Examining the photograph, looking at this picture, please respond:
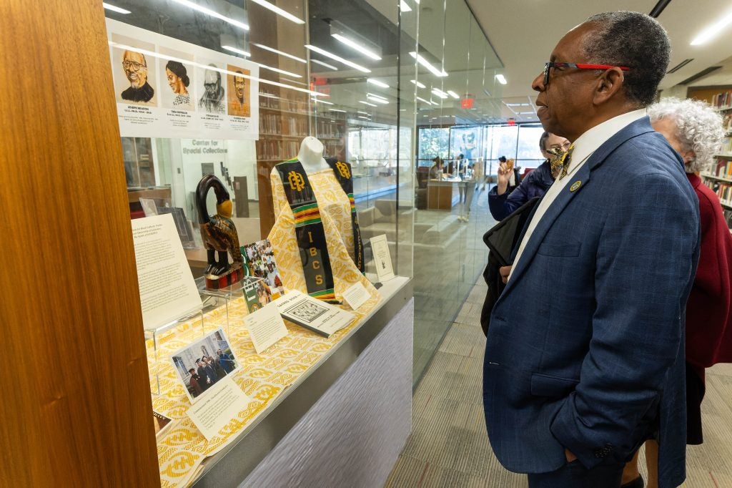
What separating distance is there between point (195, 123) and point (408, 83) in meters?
1.40

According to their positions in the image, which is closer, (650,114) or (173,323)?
(173,323)

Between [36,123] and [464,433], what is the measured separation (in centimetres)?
248

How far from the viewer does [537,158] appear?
17.8 m

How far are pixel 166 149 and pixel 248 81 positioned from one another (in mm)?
350

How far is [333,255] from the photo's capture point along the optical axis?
5.37ft

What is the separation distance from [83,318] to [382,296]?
1380 mm

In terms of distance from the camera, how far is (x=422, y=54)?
2750mm

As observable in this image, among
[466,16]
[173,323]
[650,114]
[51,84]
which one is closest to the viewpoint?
[51,84]

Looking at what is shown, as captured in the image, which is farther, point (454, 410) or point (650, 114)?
point (454, 410)

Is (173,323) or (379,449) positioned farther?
(379,449)

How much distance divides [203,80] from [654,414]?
1.47 metres

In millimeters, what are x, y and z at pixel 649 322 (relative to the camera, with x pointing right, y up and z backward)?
(559, -154, -810)

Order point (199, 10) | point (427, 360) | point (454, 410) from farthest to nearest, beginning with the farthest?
point (427, 360) > point (454, 410) > point (199, 10)

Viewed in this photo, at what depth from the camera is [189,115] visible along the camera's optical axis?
114cm

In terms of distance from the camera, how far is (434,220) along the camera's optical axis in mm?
3402

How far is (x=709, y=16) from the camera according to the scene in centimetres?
464

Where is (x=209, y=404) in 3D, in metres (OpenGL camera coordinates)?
(-0.35, -0.36, -0.93)

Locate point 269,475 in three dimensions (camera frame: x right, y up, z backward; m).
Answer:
(-0.24, -0.57, -1.02)

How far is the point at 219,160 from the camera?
4.66ft

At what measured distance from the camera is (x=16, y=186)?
41 cm

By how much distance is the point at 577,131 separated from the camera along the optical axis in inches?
42.4

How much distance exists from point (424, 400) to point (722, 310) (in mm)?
1734
